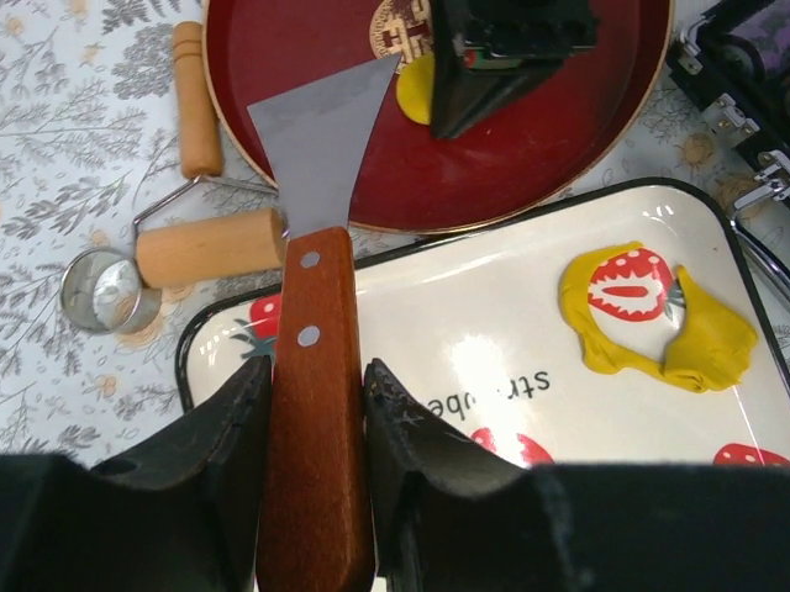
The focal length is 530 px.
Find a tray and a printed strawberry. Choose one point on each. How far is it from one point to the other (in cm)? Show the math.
Tray: at (464, 327), depth ≈ 34.1 cm
Printed strawberry: at (631, 280), depth ≈ 32.7 cm
Difference in the image plane ≈ 10.5 cm
Depth difference = 34.1 − 32.7 = 1.4 cm
Distance = √(difference in the image plane² + depth difference²) = √(10.5² + 1.4²) = 10.6 cm
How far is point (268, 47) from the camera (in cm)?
38.3
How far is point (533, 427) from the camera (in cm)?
32.8
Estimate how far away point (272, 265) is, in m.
0.345
